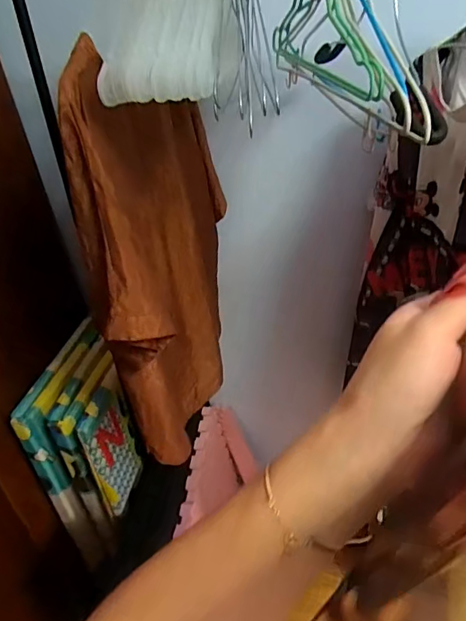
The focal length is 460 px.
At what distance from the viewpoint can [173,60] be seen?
1.498 feet

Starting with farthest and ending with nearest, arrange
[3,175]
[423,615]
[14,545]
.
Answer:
[14,545], [3,175], [423,615]

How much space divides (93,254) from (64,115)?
0.519 ft

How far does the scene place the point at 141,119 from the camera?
0.637m

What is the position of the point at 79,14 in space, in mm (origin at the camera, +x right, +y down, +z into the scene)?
(-220, -426, 669)

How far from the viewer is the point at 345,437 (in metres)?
0.235

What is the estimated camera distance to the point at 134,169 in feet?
1.972

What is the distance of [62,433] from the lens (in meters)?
0.855

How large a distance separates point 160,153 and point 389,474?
590mm

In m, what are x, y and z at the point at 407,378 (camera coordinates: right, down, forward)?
(0.084, 0.033, 0.225)

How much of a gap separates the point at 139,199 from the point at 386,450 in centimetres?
49.2

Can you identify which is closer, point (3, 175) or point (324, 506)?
point (324, 506)

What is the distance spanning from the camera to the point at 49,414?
2.911ft

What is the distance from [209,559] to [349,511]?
0.079 meters

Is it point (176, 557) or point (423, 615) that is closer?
point (423, 615)

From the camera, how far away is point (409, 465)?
229mm

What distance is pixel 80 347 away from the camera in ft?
3.405

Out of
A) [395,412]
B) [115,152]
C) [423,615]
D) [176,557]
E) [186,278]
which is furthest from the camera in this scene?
[186,278]

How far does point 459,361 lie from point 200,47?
1.324 feet

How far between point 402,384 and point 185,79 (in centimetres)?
36.8

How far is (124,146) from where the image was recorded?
57.7 centimetres

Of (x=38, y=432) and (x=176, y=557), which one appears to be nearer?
(x=176, y=557)

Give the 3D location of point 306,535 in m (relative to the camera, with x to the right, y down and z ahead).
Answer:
(0.038, 0.116, 0.239)
